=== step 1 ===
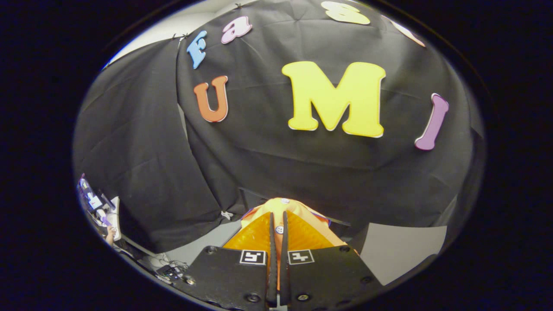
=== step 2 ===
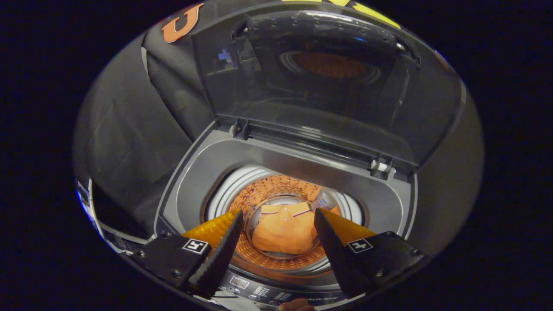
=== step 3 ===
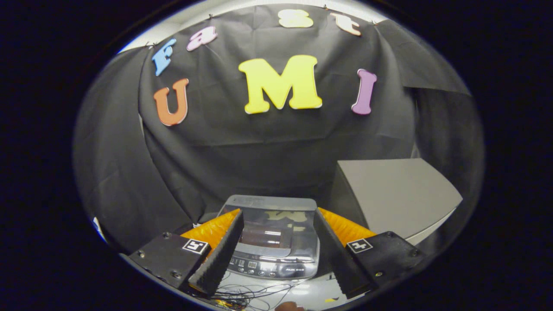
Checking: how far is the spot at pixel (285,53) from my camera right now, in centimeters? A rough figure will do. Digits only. 22
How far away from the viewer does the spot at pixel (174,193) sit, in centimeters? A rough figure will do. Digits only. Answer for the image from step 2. 17
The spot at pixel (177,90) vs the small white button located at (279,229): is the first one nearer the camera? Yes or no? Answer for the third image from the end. No.
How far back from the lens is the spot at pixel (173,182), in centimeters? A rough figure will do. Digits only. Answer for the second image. 18
